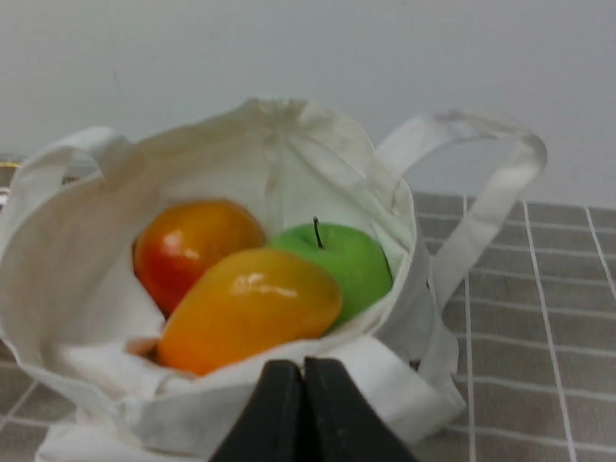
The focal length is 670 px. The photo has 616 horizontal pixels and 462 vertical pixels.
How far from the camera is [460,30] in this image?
494 mm

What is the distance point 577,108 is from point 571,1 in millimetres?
80

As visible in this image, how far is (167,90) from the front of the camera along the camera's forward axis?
55.3 centimetres

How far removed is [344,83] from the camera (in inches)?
20.78

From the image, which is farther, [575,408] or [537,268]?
[537,268]

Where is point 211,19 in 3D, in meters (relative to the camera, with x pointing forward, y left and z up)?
(0.515, 0.075, 0.164)

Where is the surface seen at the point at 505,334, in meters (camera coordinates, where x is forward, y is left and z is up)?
(0.386, -0.111, -0.059)

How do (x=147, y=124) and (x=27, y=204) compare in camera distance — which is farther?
(x=147, y=124)

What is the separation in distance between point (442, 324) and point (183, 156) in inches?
6.88

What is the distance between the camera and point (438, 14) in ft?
1.608

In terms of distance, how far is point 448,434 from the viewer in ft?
1.054

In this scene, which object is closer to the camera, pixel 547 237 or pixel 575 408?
pixel 575 408

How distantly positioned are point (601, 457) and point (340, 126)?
0.205m

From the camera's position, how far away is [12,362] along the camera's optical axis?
356mm

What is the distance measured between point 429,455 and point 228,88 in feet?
1.125

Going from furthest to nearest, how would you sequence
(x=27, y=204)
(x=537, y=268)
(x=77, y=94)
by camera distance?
(x=77, y=94), (x=537, y=268), (x=27, y=204)

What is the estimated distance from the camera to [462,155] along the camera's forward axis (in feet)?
1.691

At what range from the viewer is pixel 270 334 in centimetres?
28.5

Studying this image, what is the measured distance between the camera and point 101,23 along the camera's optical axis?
0.529m

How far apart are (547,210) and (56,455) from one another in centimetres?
38.4

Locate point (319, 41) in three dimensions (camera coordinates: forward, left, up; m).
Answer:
(0.513, -0.009, 0.145)

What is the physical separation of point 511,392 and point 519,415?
0.016 meters

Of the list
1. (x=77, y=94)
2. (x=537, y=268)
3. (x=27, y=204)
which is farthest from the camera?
(x=77, y=94)
